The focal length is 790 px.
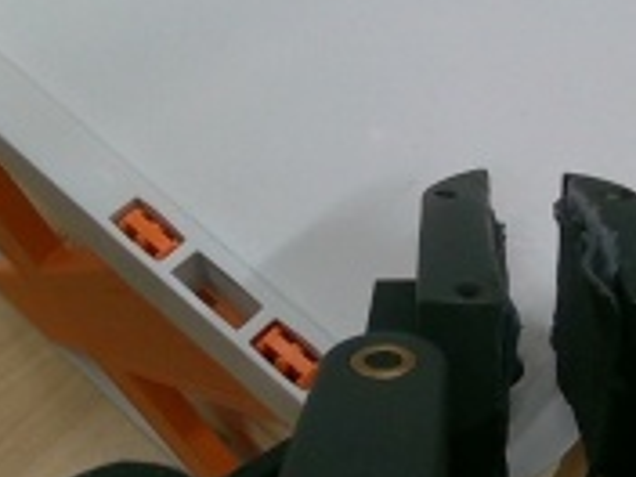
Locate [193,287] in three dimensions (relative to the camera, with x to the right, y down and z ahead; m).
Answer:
(-0.017, 0.007, 0.113)

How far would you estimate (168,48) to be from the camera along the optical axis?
5.13 inches

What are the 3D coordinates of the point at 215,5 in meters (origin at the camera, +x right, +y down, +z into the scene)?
(-0.017, -0.039, 0.135)

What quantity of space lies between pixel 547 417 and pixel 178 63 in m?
0.080

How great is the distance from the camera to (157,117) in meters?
0.124

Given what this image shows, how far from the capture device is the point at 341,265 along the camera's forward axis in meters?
0.112

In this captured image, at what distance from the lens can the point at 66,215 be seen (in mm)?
121

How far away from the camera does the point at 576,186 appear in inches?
3.72

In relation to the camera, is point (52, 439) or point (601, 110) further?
point (52, 439)

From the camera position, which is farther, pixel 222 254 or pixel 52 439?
pixel 52 439

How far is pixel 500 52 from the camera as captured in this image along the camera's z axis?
0.133 metres

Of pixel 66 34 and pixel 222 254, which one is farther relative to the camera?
pixel 66 34

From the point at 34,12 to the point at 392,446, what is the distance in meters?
0.101

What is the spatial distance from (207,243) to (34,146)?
2.9 cm

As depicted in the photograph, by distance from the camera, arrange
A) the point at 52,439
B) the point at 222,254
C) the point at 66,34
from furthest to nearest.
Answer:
the point at 52,439 > the point at 66,34 > the point at 222,254

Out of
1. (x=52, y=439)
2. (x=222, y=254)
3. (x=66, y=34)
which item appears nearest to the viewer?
(x=222, y=254)

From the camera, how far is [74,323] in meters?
0.206

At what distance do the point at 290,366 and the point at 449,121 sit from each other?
0.160 ft

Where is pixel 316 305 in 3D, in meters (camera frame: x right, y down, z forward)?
(0.000, 0.009, 0.109)

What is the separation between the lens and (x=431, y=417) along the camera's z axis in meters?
0.065

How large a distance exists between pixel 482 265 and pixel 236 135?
54mm

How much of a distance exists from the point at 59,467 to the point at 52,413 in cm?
1.8

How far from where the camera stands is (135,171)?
117 mm
